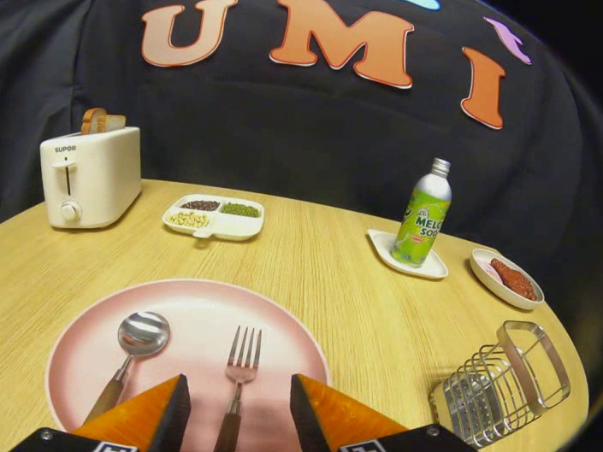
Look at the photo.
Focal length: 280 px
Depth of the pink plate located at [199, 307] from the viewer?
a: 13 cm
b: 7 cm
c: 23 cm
c

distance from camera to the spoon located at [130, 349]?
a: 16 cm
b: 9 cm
a

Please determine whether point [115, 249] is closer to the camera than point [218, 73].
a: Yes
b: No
a

